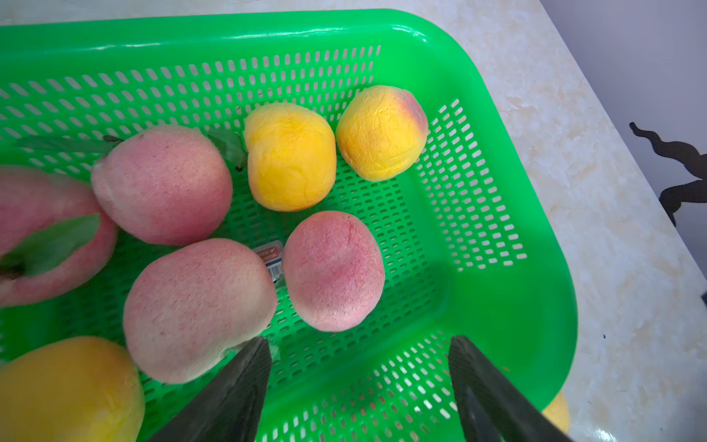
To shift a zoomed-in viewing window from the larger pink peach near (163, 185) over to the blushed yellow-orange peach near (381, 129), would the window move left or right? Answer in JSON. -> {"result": "right"}
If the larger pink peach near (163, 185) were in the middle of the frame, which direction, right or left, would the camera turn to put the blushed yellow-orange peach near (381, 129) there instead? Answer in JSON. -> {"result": "right"}
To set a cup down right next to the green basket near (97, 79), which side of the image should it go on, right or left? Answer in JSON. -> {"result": "left"}
